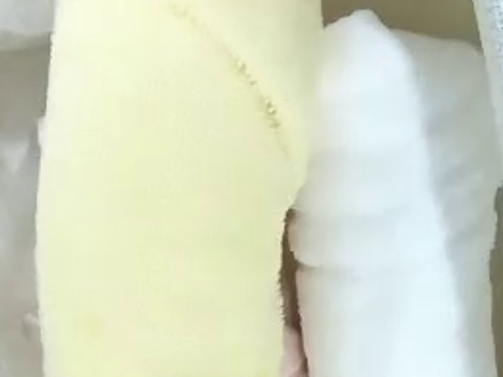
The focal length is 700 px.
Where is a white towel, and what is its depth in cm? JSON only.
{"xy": [393, 221], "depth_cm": 21.7}
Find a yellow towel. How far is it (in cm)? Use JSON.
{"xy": [186, 41], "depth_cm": 16.1}
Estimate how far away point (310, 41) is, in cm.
18.1
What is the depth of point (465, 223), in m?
0.213
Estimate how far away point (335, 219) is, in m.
0.225
